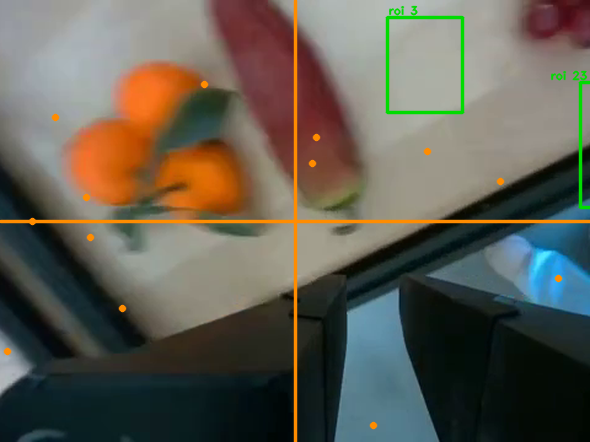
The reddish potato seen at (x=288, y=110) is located 4.1 inches from the end effector's fingertips.
